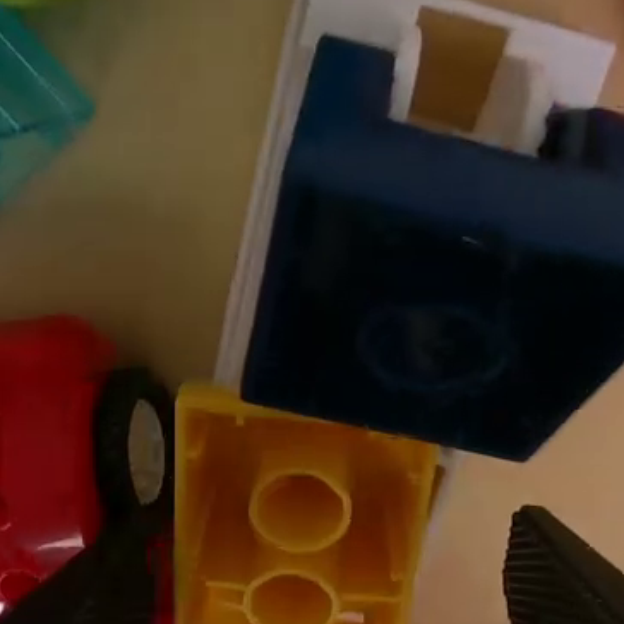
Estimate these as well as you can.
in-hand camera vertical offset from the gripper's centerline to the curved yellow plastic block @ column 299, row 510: Up 10 millimetres
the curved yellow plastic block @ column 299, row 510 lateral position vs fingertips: Left 5 millimetres
